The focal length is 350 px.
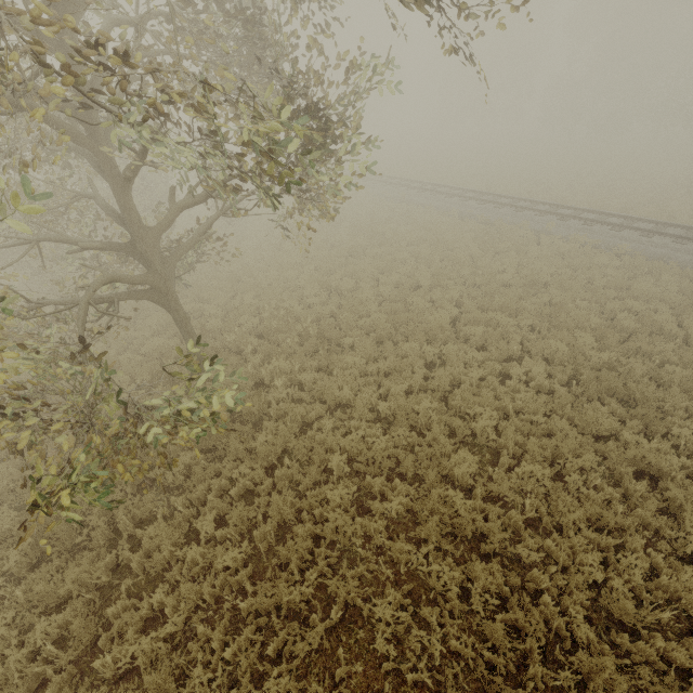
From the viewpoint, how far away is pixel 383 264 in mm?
15086

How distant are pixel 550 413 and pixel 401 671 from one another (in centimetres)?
584

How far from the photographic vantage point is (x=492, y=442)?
7594 mm

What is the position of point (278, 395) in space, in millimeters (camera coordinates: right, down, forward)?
(-1756, 1279, 8992)

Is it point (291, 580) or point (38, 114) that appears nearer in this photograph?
point (38, 114)

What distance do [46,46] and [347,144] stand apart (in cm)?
416

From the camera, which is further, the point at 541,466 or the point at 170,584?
the point at 541,466

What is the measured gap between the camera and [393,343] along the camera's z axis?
1121 centimetres

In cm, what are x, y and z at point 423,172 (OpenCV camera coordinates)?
(659, -1479, 2948)

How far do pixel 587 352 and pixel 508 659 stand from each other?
787 cm

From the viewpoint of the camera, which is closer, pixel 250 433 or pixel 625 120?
pixel 250 433

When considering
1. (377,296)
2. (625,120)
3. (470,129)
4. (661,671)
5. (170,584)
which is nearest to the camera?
(661,671)

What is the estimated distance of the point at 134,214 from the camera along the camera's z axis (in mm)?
7504

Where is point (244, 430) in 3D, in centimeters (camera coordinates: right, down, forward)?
(-238, 195, 805)

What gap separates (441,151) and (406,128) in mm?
29093

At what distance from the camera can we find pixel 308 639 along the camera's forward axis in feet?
16.6

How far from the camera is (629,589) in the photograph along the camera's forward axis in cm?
553

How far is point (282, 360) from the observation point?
31.7 feet

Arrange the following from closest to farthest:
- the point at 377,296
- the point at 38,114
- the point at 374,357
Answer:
1. the point at 38,114
2. the point at 374,357
3. the point at 377,296

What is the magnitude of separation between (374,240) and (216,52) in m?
10.5

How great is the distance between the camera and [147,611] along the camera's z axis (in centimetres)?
550

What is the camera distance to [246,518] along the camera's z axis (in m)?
6.52
